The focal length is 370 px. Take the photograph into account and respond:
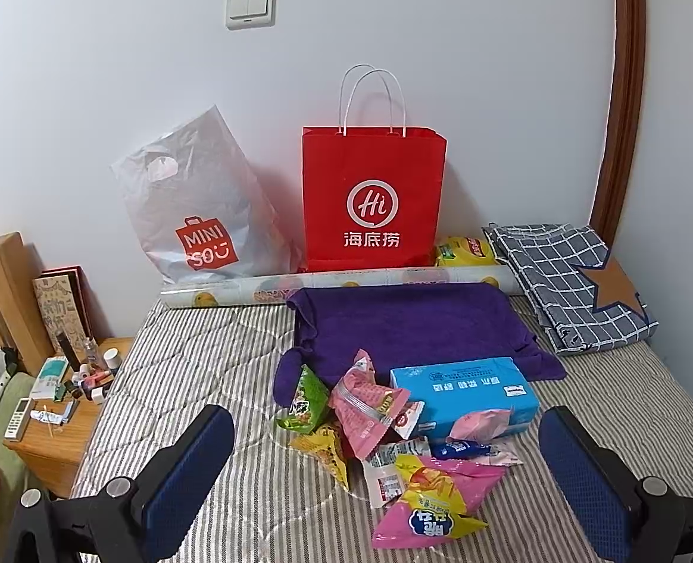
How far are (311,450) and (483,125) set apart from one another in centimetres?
65.2

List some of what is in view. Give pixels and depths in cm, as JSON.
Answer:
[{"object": "snack packets", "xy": [394, 450], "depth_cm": 33.2}, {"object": "blue box", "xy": [462, 388], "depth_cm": 36.8}, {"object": "striped mattress", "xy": [287, 546], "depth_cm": 27.0}, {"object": "red paper bag", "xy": [373, 200], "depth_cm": 59.4}]

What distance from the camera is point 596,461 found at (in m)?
0.065

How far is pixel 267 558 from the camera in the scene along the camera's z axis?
258 millimetres

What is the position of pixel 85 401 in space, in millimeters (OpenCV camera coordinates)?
(-575, 243, 613)

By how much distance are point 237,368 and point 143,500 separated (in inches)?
17.38

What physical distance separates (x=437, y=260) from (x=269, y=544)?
547 millimetres

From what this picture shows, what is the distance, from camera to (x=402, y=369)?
1.310 feet

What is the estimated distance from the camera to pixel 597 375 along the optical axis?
44.6cm

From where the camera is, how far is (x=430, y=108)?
63.1 centimetres

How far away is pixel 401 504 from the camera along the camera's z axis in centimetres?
27.3

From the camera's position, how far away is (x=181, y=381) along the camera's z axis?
45.9 centimetres

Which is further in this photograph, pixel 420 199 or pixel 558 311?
pixel 420 199

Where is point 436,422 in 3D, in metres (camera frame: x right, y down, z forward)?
(0.087, 0.140, 0.335)

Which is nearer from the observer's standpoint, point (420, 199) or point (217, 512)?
point (217, 512)

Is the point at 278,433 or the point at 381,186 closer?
the point at 278,433

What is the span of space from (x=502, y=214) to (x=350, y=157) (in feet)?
1.276

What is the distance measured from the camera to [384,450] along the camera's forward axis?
13.02 inches
